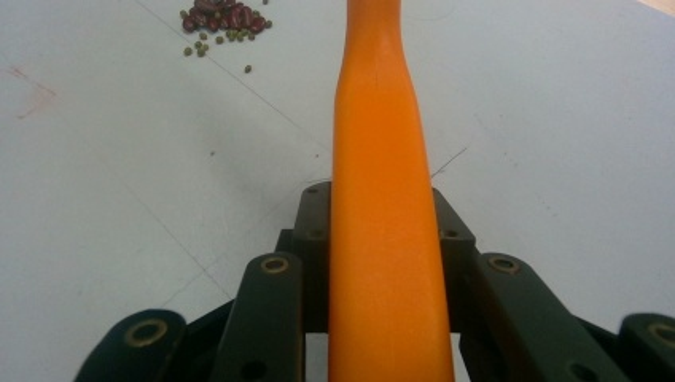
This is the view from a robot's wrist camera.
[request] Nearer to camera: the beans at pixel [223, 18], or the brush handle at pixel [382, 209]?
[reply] Should be the brush handle.
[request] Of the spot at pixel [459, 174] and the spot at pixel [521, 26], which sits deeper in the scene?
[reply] The spot at pixel [521, 26] is farther.
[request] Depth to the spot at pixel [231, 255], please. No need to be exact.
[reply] 17 cm or so.
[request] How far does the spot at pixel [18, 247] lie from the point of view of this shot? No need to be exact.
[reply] Its depth is about 16 cm.
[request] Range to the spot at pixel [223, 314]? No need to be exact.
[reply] Depth: 7 cm.
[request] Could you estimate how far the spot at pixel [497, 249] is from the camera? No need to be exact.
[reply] 18 cm or so.
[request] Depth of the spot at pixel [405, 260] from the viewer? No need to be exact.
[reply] 7 cm.
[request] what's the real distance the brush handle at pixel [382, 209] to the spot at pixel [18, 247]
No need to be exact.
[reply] Just about 19 cm.
